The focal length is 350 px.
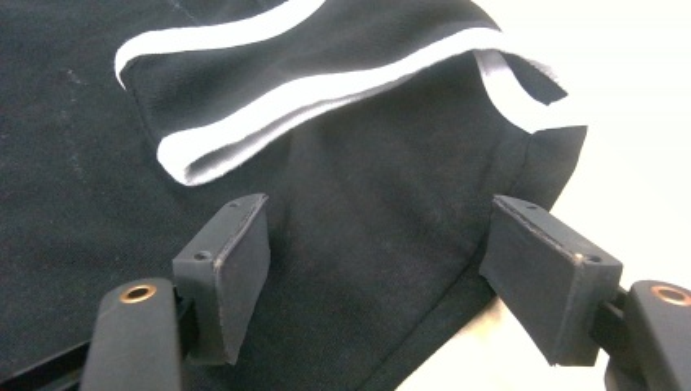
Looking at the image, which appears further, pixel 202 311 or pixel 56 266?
pixel 56 266

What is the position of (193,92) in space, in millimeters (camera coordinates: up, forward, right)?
(45, 151, -65)

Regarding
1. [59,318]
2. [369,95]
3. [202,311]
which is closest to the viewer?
[202,311]

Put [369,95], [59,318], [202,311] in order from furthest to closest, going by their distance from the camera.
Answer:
[369,95] → [59,318] → [202,311]

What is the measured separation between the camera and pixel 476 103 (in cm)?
15.9

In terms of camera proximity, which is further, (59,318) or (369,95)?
(369,95)

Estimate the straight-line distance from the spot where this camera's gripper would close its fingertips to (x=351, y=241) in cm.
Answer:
1.2

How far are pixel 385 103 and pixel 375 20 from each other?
0.04m

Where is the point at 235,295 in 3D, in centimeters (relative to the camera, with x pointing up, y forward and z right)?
(-2.1, 7.6, -2.3)

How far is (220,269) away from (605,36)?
0.20 meters

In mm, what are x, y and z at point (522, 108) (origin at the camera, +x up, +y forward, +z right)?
(37, 148, 75)

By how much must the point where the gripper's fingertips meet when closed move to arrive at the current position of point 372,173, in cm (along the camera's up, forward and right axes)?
(1.7, 2.5, 0.2)

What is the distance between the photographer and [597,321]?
0.07 m

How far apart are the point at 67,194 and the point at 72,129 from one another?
39 mm

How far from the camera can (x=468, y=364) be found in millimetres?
104

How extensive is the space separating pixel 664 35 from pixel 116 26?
0.27 m

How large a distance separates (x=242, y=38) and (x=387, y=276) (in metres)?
0.13

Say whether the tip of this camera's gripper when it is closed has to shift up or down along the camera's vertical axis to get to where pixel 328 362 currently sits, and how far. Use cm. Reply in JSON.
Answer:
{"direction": "down", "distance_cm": 3.8}

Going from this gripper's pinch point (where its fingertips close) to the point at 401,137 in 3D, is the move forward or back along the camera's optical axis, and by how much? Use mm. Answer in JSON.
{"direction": "forward", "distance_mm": 37}

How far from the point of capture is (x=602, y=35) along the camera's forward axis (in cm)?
16.7

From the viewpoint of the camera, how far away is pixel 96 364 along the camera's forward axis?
0.159ft

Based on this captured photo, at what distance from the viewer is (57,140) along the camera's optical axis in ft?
0.49

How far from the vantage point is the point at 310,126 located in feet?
0.49

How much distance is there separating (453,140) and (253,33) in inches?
4.08

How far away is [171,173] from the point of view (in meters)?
0.13

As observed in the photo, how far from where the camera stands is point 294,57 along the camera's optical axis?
6.20 inches

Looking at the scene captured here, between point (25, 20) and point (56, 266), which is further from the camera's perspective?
point (25, 20)
